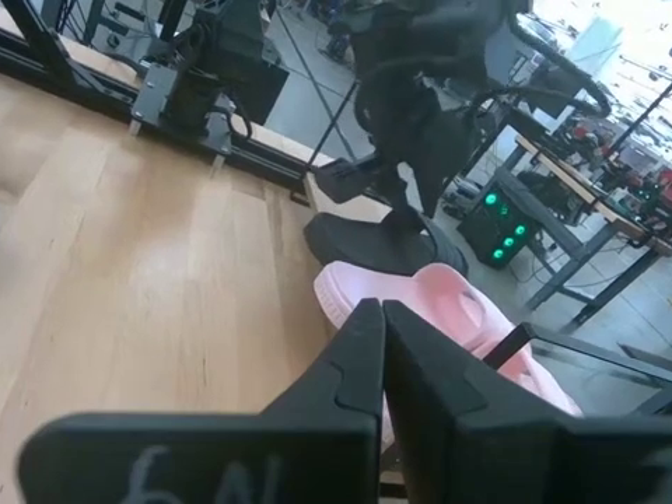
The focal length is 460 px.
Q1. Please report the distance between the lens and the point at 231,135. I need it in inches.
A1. 24.4 in

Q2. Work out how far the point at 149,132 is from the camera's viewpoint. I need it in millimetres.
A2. 556 mm

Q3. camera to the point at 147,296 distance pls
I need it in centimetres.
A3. 36.4 cm

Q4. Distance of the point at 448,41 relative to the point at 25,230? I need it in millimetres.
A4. 355 mm

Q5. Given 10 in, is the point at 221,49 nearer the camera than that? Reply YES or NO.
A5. NO

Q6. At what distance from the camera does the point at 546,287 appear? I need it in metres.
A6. 3.345 m

